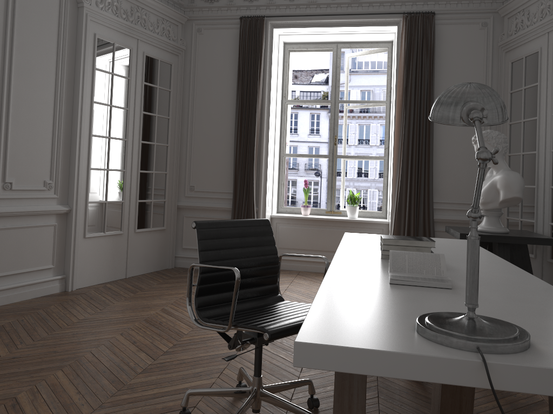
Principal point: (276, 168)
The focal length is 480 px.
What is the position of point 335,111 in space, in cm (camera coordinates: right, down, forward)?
(79, -75, 635)

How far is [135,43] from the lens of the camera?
207 inches

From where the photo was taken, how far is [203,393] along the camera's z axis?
2198 mm

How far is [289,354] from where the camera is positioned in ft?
10.2

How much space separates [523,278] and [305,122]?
24.3ft

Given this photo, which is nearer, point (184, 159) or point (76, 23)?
point (76, 23)

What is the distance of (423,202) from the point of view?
5376mm

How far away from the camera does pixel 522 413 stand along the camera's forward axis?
7.92ft

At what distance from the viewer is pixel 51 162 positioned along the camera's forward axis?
439 centimetres

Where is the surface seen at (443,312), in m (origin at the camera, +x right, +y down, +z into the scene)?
(0.46, 0.40, 1.31)

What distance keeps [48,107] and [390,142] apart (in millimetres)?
3898

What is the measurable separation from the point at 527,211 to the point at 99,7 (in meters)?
4.70

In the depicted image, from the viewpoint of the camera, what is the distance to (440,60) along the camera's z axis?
5.49 meters

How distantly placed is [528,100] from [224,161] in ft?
11.2

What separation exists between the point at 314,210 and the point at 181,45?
2725mm

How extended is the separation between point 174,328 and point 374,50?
4.62 meters

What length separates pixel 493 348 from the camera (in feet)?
3.56

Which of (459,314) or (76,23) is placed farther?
(76,23)

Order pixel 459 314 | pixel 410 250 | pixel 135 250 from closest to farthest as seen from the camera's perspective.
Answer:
1. pixel 459 314
2. pixel 410 250
3. pixel 135 250

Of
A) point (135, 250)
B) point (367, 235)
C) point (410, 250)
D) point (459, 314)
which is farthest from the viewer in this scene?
point (135, 250)

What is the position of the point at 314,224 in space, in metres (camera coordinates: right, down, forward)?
(0.48, 0.71, 6.04)

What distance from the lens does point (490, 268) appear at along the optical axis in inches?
89.7

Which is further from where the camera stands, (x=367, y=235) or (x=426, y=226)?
(x=426, y=226)
